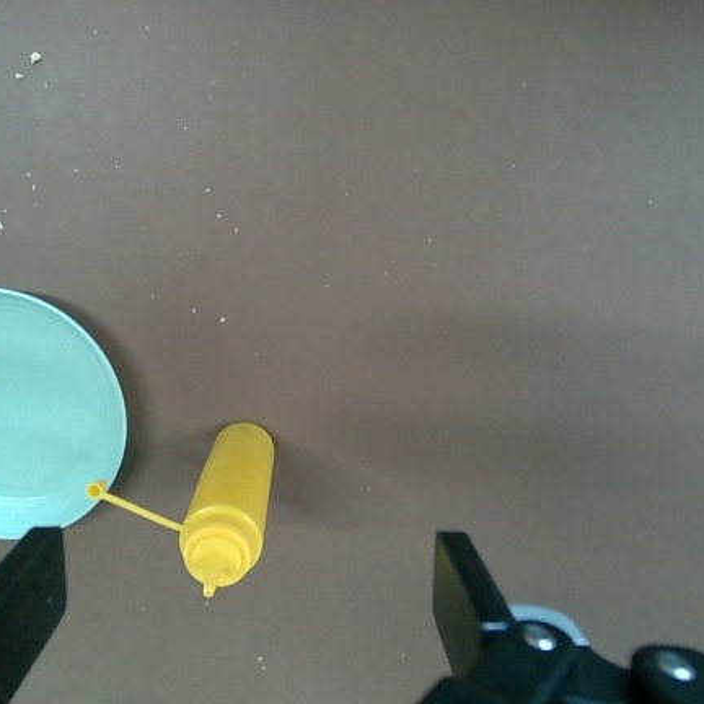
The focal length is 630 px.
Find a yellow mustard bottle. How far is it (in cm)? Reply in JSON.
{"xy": [222, 533], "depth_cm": 35.0}
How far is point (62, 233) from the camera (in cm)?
46.7
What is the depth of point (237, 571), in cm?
34.9
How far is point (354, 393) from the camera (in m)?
0.483
